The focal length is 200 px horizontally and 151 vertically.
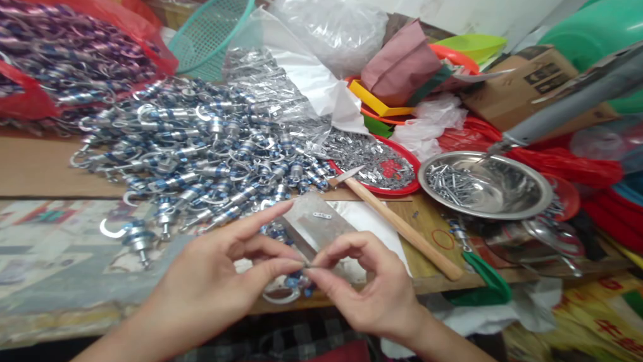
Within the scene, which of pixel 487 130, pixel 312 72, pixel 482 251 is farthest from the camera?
pixel 487 130

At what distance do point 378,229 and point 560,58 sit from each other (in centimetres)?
52.7

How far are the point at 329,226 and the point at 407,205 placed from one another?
0.207m

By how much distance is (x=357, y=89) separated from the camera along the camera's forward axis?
0.458 m

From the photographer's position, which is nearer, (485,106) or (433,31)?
(485,106)

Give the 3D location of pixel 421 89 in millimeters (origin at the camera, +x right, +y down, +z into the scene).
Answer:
(207, -250, 374)

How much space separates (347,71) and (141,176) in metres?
0.535

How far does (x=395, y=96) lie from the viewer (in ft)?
1.455

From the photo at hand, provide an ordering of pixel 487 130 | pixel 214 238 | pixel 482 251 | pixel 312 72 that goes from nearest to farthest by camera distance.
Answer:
pixel 214 238 → pixel 482 251 → pixel 312 72 → pixel 487 130

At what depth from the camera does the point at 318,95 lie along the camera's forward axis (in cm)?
38.0

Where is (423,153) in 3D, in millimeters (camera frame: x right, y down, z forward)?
(251, -91, 471)

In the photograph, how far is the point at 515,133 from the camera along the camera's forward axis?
24.3cm

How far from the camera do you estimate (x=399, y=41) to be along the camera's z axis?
35.2 cm

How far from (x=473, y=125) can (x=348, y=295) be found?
0.547 metres

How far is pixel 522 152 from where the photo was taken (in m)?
0.428

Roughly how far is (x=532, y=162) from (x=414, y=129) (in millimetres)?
278

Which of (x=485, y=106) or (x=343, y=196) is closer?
(x=343, y=196)

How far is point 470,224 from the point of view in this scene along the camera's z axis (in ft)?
1.270

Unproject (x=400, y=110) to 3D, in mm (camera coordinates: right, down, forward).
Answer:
(204, -240, 479)

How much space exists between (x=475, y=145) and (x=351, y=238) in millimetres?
466

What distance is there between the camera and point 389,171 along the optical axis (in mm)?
439

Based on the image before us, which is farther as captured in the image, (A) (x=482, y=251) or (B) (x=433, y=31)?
(B) (x=433, y=31)

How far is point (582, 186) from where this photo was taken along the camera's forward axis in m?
0.438
